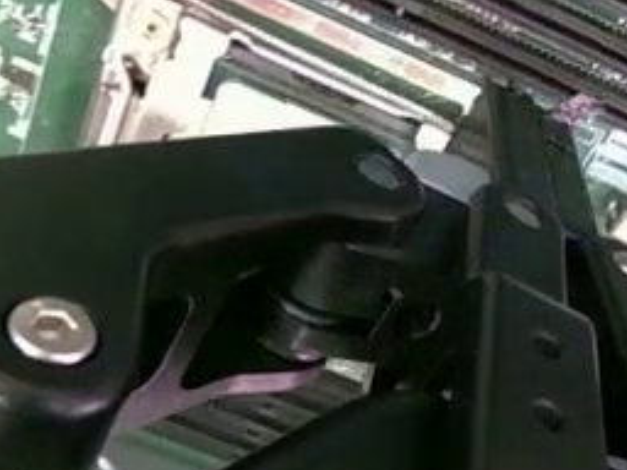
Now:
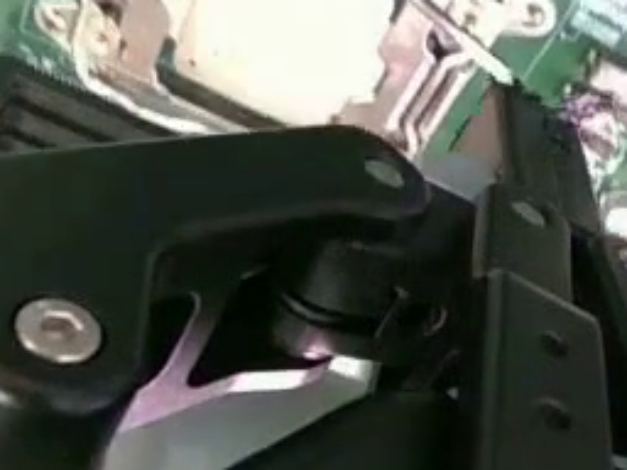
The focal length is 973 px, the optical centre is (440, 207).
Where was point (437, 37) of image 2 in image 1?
hidden
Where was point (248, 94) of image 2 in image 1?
hidden
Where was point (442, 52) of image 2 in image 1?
hidden
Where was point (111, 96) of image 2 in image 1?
hidden
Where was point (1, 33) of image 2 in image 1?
out of view
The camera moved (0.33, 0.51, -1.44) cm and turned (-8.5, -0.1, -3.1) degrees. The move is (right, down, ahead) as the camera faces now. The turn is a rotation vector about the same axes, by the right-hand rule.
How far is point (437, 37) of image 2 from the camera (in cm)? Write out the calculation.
Match in image 1: hidden, so can't triangulate
Estimated depth: about 21.1 cm
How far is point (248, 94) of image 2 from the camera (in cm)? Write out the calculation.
Match in image 1: hidden, so can't triangulate
Estimated depth: about 22.2 cm
